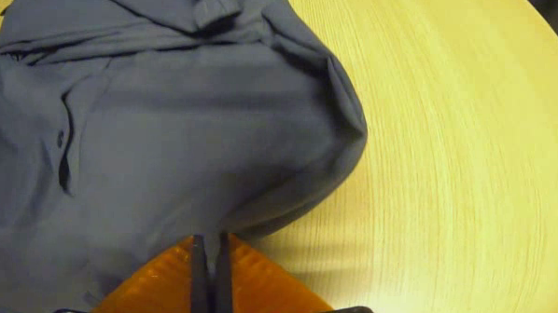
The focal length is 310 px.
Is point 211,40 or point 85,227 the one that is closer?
point 85,227

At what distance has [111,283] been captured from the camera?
0.160 m

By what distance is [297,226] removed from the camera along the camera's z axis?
19.4 centimetres

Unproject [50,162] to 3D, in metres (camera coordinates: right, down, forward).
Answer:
(-0.182, 0.013, 0.192)

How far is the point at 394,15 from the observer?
0.927 ft

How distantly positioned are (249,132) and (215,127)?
2.7 centimetres

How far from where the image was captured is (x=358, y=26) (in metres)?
0.275

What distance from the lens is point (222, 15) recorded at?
213mm

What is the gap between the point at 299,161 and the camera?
0.207 metres

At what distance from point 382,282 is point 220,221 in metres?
0.118

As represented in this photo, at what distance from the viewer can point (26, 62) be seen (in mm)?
247

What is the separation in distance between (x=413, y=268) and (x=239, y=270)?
0.129 meters

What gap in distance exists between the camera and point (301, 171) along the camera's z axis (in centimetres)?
20.3

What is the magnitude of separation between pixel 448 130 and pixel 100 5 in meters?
0.412

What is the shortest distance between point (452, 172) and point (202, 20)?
24.2cm

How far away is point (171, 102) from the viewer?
0.227m

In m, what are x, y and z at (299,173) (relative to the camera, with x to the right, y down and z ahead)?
(0.014, 0.013, 0.202)

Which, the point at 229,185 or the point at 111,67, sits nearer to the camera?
the point at 229,185

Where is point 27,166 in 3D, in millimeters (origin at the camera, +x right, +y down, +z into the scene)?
(-206, 19, 186)

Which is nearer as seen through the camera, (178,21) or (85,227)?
(85,227)

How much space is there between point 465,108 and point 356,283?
183mm
